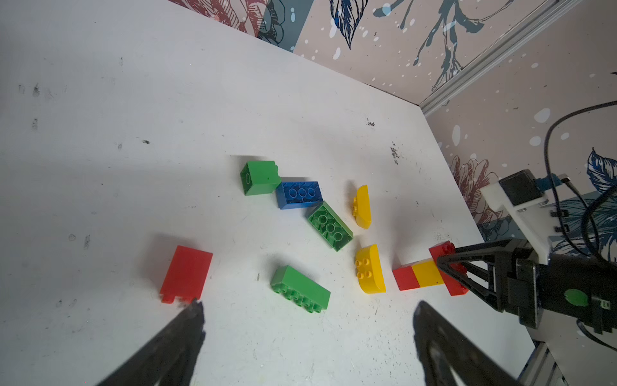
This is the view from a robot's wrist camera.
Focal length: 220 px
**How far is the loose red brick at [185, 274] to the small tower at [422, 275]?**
The 3D distance between the loose red brick at [185, 274] and the small tower at [422, 275] comes to 0.325 meters.

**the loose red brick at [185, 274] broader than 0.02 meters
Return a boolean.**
true

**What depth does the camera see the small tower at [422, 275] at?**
The small tower at [422, 275] lies at roughly 0.335 meters from the camera.

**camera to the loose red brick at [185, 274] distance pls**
From where the picture was taken, the loose red brick at [185, 274] is about 0.189 meters away.

